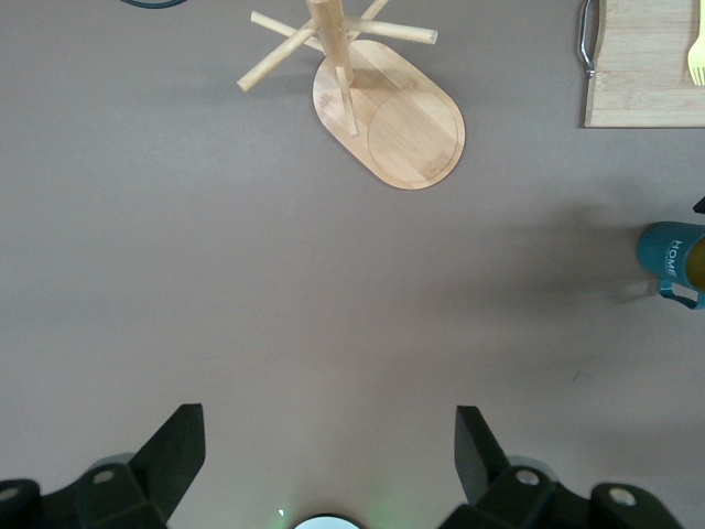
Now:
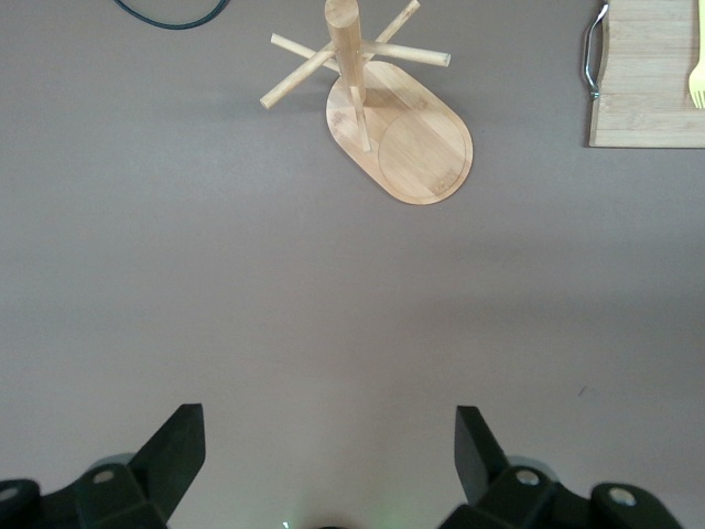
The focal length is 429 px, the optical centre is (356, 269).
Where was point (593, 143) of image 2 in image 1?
[588, 124]
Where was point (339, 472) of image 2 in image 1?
[334, 459]
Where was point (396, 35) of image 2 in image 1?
[381, 12]
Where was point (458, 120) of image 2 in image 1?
[450, 101]
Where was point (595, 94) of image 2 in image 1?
[591, 72]
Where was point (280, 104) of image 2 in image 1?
[261, 86]
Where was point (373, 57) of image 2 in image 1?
[359, 36]
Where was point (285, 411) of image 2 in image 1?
[278, 400]
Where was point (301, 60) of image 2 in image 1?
[281, 39]
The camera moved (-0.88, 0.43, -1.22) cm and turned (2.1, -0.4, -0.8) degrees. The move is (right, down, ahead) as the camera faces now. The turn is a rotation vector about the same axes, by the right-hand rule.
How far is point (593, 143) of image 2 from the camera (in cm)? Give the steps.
Same point in image 1: (588, 124)
Lens distortion: small
With the camera's turn undone = (588, 124) rotated by (-2.1, 0.4, 0.8) degrees = (591, 144)
Shift in x = 591 - 593 = -2 px, too small to triangulate
Depth ≈ 56.9 cm
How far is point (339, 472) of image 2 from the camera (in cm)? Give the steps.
Same point in image 1: (334, 459)
Lens distortion: small
With the camera's turn undone = (334, 459) rotated by (-2.1, 0.4, 0.8) degrees = (334, 478)
Shift in y = 478 - 472 = 6 px, too small to triangulate
Depth ≈ 67.8 cm
